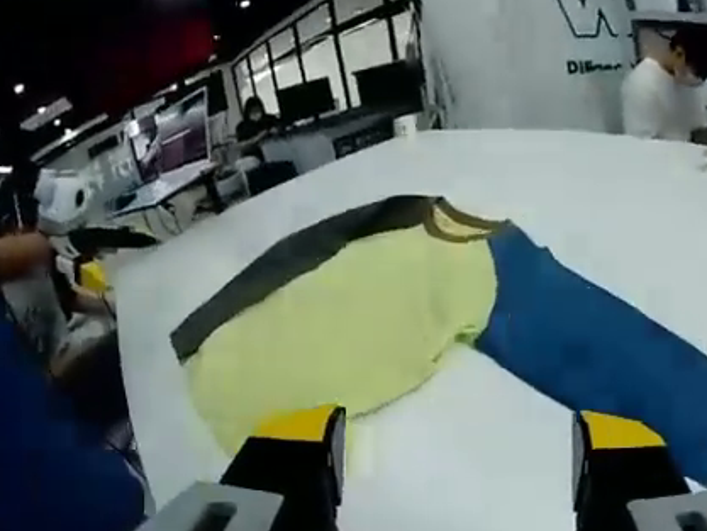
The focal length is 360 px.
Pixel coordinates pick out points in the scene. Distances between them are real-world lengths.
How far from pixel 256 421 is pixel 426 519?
16.5cm

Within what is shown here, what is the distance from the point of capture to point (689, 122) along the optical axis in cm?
85.9

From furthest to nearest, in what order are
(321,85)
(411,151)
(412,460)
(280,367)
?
(321,85) > (411,151) > (280,367) > (412,460)

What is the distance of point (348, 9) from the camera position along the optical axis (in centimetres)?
366.7

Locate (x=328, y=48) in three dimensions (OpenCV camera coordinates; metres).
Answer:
(-0.506, -2.888, 4.236)

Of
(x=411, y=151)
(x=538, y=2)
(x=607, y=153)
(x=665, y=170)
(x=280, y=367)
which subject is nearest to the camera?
(x=280, y=367)

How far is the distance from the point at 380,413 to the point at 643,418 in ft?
0.642

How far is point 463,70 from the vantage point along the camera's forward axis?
2405 millimetres

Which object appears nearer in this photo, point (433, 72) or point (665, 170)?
point (665, 170)

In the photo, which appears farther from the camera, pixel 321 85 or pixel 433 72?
pixel 321 85

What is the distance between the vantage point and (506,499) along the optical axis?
0.170 metres

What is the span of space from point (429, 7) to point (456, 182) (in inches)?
98.73

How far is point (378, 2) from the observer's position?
10.939 feet

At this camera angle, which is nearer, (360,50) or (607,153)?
(607,153)

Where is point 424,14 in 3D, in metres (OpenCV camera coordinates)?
(0.451, -2.030, 2.355)

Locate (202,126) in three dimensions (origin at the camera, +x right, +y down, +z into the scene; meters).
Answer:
(-0.489, -0.408, 0.984)

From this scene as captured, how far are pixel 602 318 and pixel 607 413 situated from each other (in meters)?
0.103

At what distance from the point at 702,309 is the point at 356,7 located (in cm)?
463.7

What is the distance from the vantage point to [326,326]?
1.218 ft

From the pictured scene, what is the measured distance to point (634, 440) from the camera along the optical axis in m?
0.065

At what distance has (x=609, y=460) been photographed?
61mm

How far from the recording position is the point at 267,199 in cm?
97.9

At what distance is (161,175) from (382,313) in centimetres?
113.9
